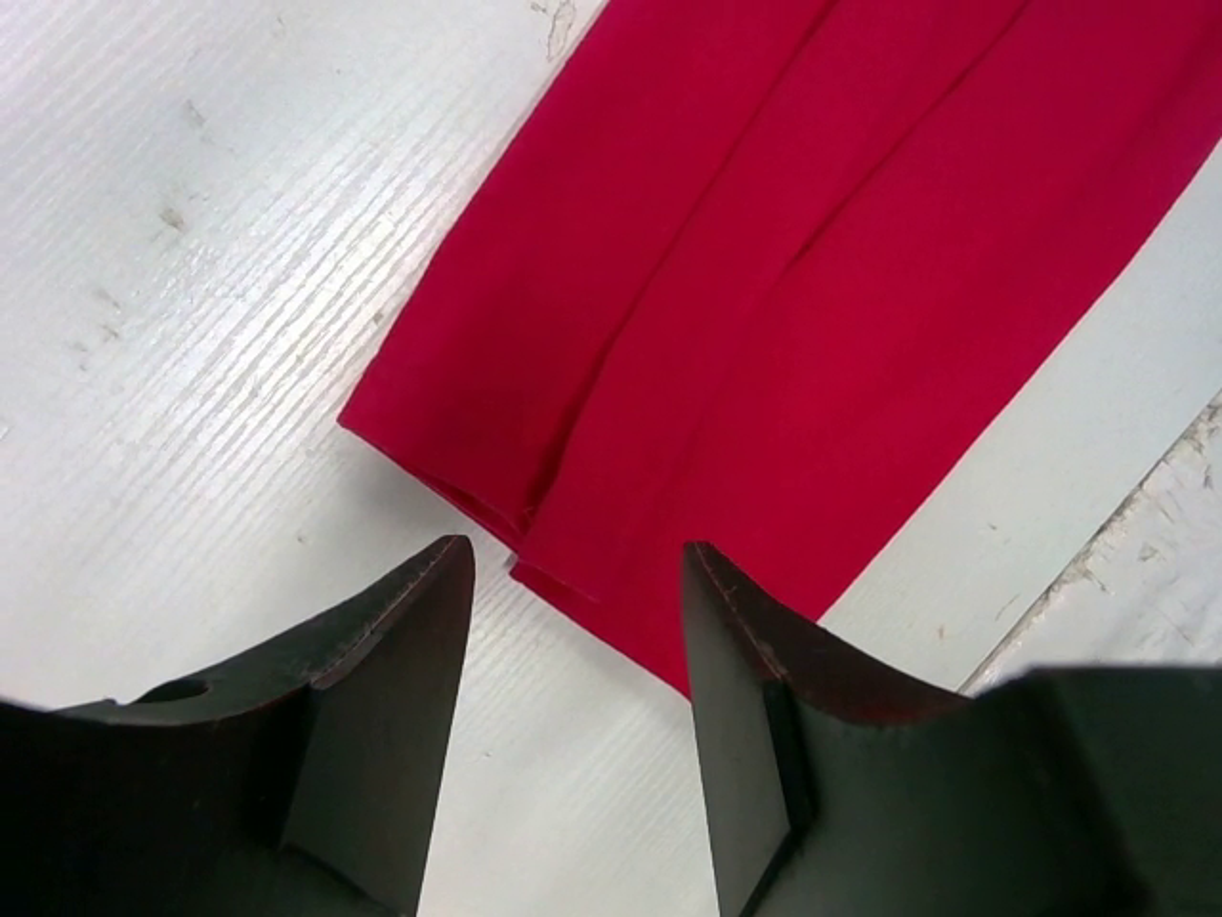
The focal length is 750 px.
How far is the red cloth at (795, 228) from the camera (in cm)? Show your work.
Actual size ≈ 19.6 cm
Edges: (580, 46), (1003, 404)
Size in pixels = √((1003 − 580)² + (404 − 46)²) = 554 px
Depth = focal length × actual size / size in pixels = 750 × 19.6 / 554 = 26.5 cm
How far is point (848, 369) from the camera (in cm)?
26.4
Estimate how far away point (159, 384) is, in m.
0.221
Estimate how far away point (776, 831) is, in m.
0.069
